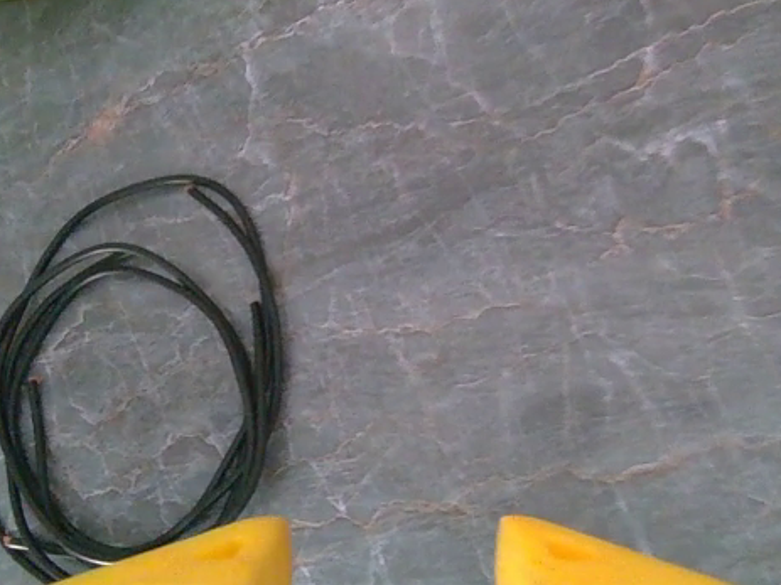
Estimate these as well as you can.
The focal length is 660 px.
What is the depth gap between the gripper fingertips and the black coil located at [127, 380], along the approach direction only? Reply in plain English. That'd be 12.5 cm.
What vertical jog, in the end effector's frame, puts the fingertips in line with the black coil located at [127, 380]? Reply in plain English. Shift 5.3 cm down.
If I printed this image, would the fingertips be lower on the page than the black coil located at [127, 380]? Yes.
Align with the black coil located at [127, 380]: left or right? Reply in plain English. Pretty sure it's left.
